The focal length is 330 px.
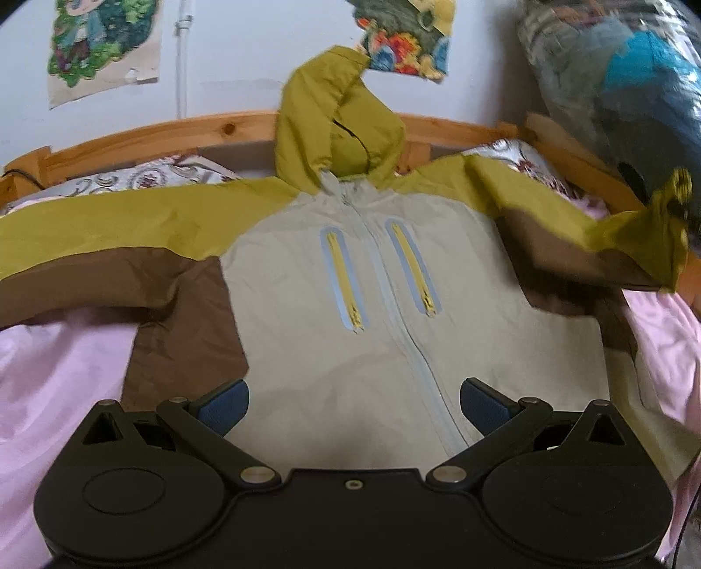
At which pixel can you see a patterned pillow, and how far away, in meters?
[145,180], 0.401 meters

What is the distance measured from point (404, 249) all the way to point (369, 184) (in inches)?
6.10

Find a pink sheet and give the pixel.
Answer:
[57, 363]

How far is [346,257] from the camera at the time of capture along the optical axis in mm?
414

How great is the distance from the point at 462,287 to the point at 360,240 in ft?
0.485

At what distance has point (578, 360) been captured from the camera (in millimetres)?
288

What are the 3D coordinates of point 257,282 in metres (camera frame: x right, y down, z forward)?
(-0.119, -0.021, 0.370)

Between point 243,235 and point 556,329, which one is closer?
point 556,329

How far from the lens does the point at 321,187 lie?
48.9 cm

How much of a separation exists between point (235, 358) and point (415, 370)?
18.0 centimetres

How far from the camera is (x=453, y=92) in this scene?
1.921ft

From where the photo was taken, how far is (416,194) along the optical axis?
506 millimetres

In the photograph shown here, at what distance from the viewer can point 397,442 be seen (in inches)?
10.08

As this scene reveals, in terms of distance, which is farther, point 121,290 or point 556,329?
point 556,329

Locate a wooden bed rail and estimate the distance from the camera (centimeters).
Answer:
(145, 140), 42.1 centimeters

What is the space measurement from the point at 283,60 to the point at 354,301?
470 mm

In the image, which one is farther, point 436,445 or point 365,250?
point 365,250

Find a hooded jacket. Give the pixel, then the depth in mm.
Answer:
[333,315], 363 mm

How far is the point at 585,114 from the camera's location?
377 mm

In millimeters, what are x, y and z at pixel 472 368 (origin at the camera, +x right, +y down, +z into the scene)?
(119, 72, 321)

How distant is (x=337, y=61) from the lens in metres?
0.423
